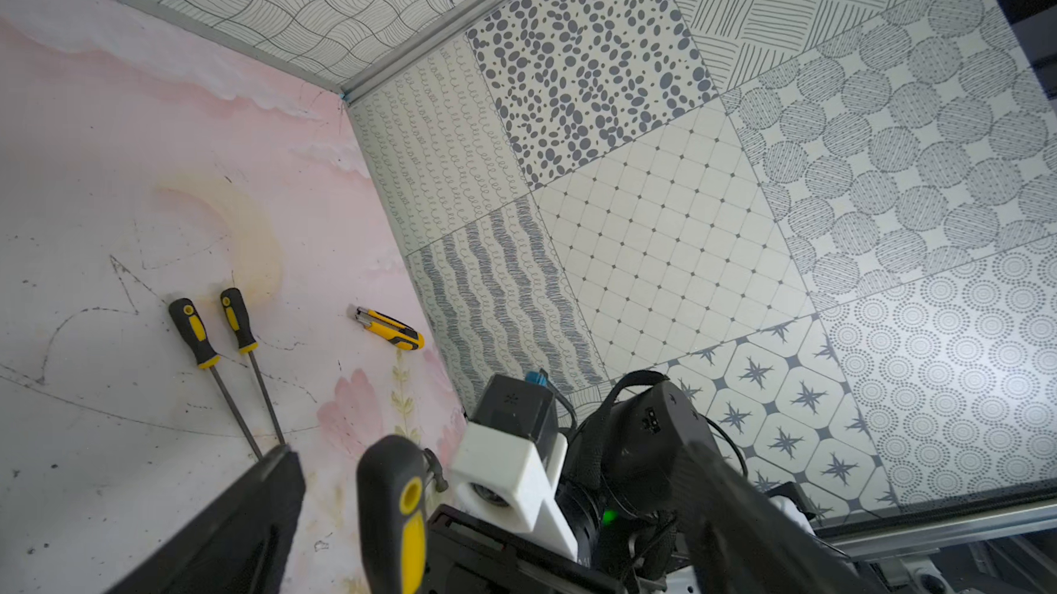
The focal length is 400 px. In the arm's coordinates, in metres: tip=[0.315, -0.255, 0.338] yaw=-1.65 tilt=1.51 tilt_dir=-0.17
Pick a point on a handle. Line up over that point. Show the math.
Handle: pixel (392, 465)
Where the gripper would land: (410, 496)
Offset right in the image ≈ -0.010 m
Offset up in the image ≈ 0.002 m
Image right, in the arm's axes = (cos(yaw), sin(yaw)) = (cos(-1.65), sin(-1.65)) = (-0.079, -0.997)
Image up, in the arm's axes = (-sin(yaw), cos(yaw)) = (0.997, -0.079)
Move = offset right * image right + offset up * image up = -0.010 * (-0.079, -0.997) + 0.002 * (0.997, -0.079) = (0.003, 0.010) m
Target = tip + move = (0.315, -0.255) + (0.003, 0.010) = (0.318, -0.245) m
Length of the move = sqrt(0.003^2 + 0.010^2) = 0.010 m
Already lined up (within 0.02 m)? 0.010 < 0.02, so yes
